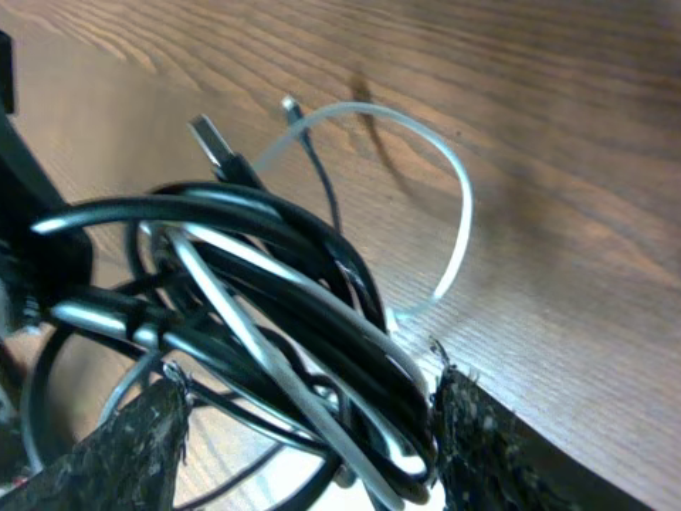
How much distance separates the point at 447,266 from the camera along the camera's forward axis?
27.7cm

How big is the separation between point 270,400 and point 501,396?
7.72 inches

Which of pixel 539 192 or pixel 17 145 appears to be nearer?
pixel 17 145

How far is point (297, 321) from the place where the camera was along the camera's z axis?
0.311ft

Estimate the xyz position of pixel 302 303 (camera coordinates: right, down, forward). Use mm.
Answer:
(-8, 10, 94)

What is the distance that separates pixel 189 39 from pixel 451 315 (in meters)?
0.344

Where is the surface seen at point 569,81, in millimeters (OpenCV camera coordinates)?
(120, -92, 255)

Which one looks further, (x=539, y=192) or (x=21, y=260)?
(x=539, y=192)

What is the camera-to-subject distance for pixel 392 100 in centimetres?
30.5

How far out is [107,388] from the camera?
0.427 m

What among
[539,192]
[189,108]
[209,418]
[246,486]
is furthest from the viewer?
[189,108]

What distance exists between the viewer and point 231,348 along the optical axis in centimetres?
9.1

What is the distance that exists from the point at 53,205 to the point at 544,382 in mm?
239

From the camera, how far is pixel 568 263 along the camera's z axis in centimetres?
24.7

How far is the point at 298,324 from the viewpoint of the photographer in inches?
3.73

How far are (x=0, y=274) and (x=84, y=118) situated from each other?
0.505m

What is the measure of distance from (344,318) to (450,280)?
0.190 m

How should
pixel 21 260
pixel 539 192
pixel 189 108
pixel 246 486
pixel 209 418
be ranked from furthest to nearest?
pixel 189 108 > pixel 209 418 > pixel 246 486 > pixel 539 192 > pixel 21 260

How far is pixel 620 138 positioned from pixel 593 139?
1.1 centimetres

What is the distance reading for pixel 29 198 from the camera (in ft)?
0.272

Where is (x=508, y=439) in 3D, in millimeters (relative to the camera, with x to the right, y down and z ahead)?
(24, 26, 68)

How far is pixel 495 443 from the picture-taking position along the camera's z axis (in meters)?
0.068

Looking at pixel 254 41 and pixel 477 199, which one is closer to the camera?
pixel 477 199
